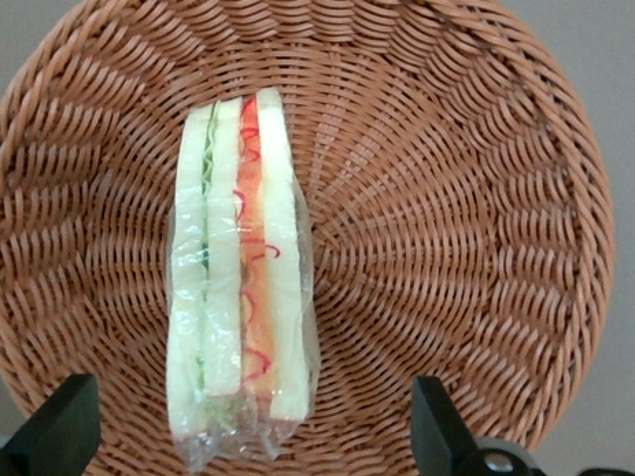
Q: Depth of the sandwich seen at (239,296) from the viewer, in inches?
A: 7.5 inches
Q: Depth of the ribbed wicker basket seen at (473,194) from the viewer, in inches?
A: 11.0 inches
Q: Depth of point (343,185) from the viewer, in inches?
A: 10.8 inches
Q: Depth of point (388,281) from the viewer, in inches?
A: 11.3 inches
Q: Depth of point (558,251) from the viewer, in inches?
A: 10.0 inches
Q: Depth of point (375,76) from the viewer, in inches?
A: 10.5 inches
